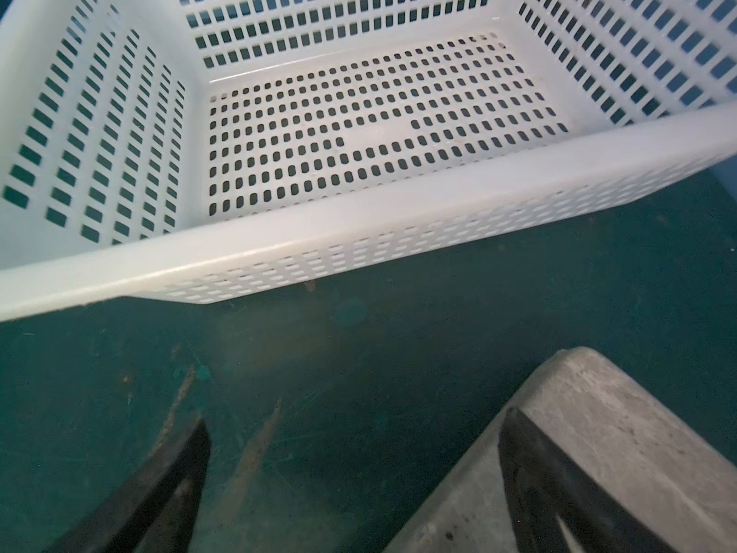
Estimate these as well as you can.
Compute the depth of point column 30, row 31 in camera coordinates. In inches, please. 4.7 inches.
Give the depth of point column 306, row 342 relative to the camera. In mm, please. 170 millimetres.
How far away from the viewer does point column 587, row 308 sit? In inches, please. 7.0 inches.
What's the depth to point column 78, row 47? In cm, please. 13.8 centimetres.
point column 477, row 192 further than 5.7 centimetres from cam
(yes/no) Yes.
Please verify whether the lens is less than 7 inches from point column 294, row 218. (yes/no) Yes.
